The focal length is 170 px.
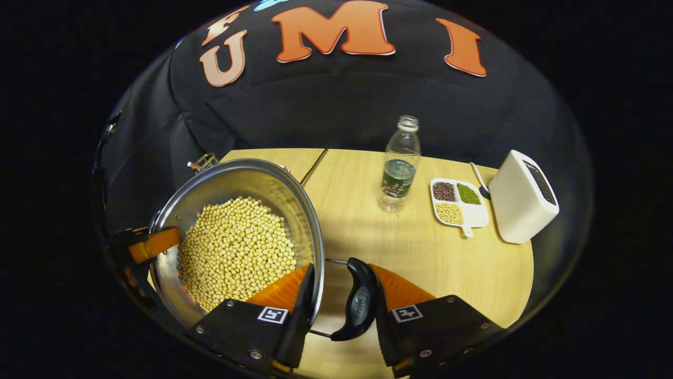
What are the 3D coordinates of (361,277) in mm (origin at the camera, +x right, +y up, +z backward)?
(17, -68, -107)

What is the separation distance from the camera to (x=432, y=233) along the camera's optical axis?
0.318 metres

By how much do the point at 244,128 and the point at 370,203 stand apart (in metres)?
0.643

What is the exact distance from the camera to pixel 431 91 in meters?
0.358

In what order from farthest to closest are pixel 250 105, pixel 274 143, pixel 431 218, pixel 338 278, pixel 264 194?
pixel 274 143 → pixel 250 105 → pixel 431 218 → pixel 338 278 → pixel 264 194

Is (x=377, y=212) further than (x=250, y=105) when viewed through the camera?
No

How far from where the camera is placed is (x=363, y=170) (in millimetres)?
505

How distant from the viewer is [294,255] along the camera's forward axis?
17.8 cm

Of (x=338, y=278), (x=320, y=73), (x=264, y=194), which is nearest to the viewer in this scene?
(x=264, y=194)

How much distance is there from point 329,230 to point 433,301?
31.6 cm

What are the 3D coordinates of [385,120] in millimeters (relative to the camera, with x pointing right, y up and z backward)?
(156, 267, -488)

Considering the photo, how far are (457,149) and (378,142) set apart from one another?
0.309 m

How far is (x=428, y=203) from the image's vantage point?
0.379 meters

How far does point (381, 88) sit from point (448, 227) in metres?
0.463

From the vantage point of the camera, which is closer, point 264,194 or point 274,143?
point 264,194

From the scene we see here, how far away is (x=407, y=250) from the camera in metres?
0.305

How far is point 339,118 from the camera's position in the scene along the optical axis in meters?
0.517

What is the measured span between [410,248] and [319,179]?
32.9 centimetres

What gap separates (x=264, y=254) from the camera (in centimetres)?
18.0

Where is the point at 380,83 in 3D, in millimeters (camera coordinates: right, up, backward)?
(127, 363, -385)

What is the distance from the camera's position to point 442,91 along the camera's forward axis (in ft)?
1.123

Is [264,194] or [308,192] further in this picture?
[308,192]

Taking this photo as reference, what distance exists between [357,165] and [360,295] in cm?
47.4
